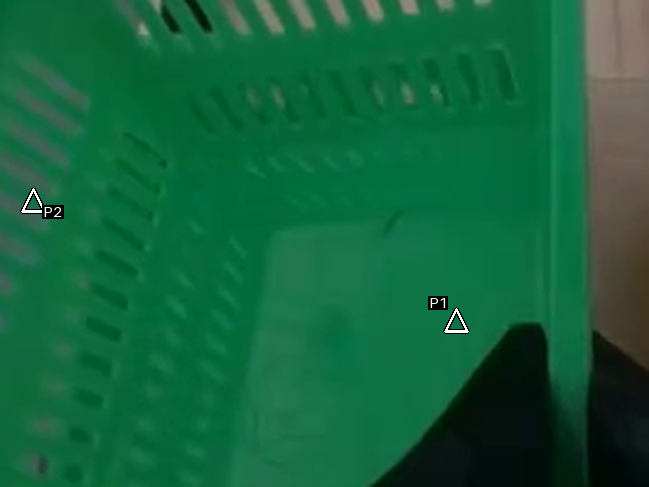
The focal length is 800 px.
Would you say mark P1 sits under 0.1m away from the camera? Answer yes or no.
no
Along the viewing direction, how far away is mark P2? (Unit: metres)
0.167
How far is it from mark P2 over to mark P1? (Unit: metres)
0.087
